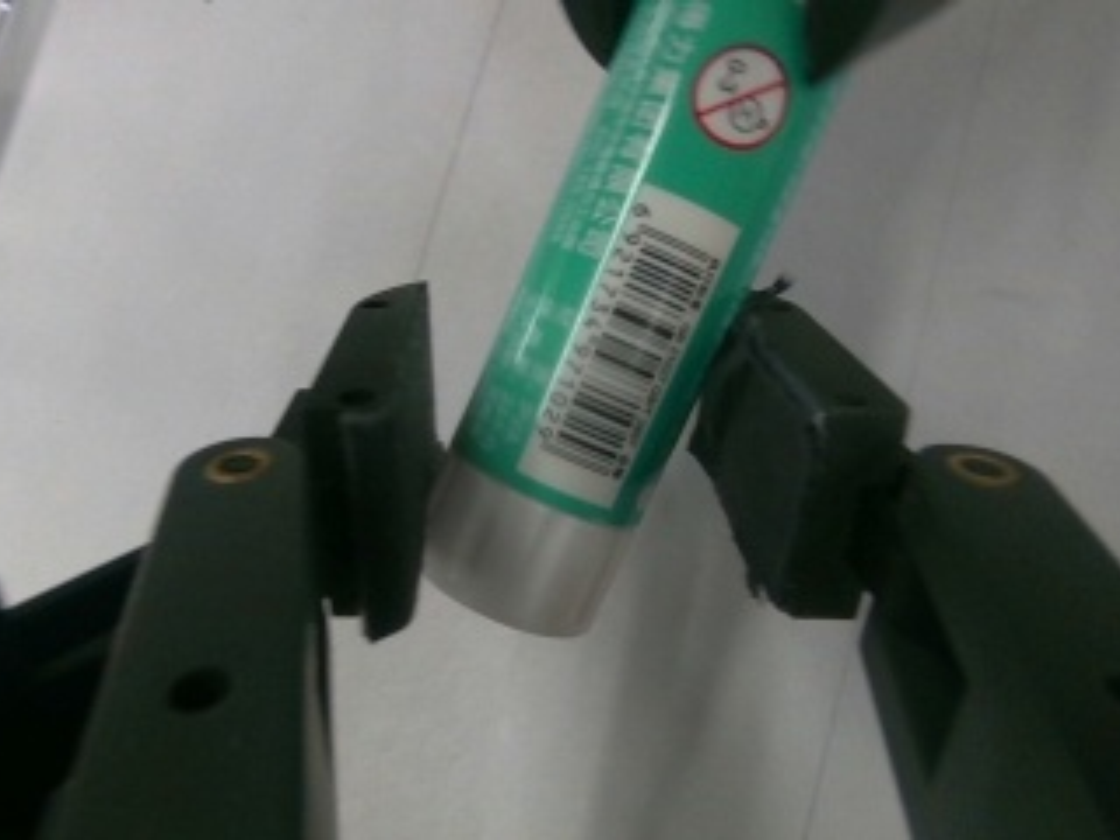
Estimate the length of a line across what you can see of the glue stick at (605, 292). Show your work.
True size ~ 2.1 cm
Opposite edges: (528, 260), (719, 340)
Apparent size = sqrt((719 - 528)**2 + (340 - 260)**2) = 207 px
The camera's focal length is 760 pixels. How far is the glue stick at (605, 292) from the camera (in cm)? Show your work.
Distance = focal length * true size / apparent size = 760 * 2.1 / 207 = 7.7 cm
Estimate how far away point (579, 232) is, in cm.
7.6
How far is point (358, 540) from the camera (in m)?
0.073
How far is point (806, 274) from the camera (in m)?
0.127
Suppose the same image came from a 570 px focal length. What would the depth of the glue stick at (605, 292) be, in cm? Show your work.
Distance = focal length * true size / apparent size = 570 * 2.1 / 207 = 5.8 cm
